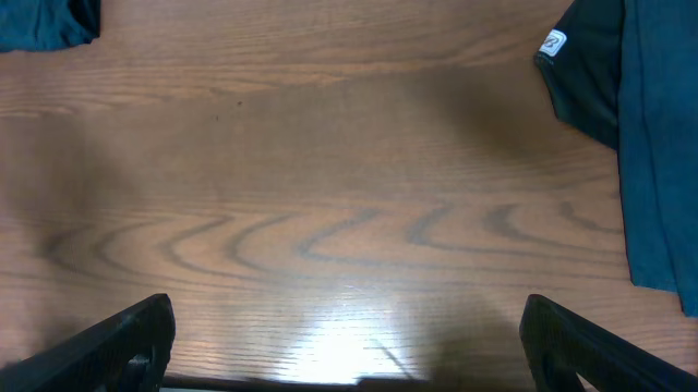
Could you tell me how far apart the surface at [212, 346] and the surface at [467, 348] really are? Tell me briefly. approx 30.9 cm
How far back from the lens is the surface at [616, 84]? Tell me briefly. 40.9 cm, roughly.
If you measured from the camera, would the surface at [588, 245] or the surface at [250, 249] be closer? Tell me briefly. I'd say the surface at [588, 245].
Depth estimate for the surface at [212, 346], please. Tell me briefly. Close to 44.5 cm.
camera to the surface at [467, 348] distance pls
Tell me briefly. Estimated at 38.9 cm.
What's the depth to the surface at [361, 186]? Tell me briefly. Roughly 44.5 cm.
